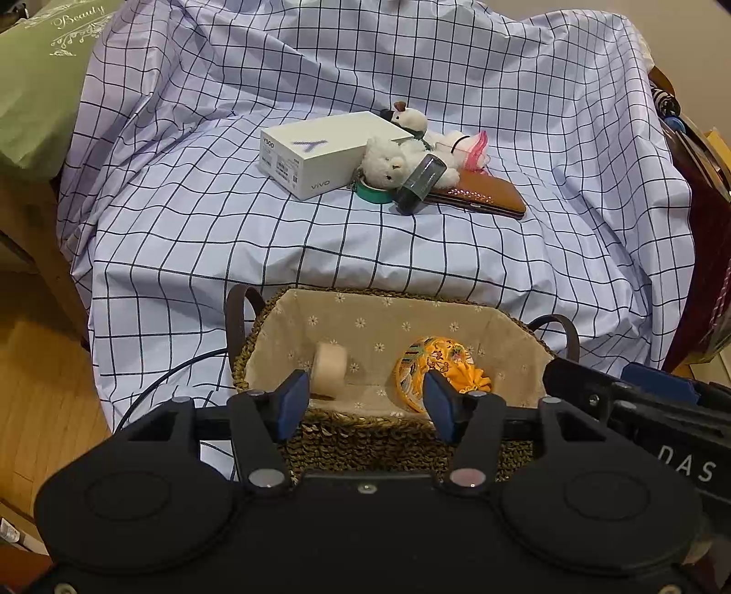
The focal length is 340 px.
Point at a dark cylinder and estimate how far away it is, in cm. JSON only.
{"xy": [421, 182], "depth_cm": 34.9}
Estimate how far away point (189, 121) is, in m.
0.431
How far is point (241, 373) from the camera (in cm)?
18.2
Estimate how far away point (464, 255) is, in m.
0.335
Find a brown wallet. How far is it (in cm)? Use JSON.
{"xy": [479, 196], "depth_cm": 39.6}
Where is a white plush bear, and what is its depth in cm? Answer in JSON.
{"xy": [389, 161], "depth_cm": 35.4}
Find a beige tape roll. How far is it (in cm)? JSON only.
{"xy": [330, 368], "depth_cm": 29.0}
